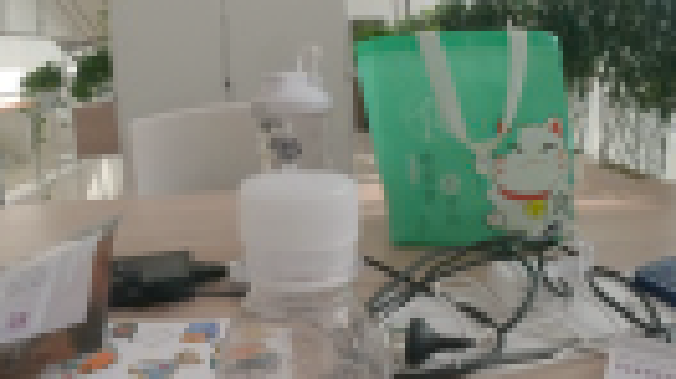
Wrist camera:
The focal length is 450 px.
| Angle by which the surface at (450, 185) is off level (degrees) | 89 |
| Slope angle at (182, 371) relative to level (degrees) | 1 |
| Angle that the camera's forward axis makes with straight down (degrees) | 76 |
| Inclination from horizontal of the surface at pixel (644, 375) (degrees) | 1 |
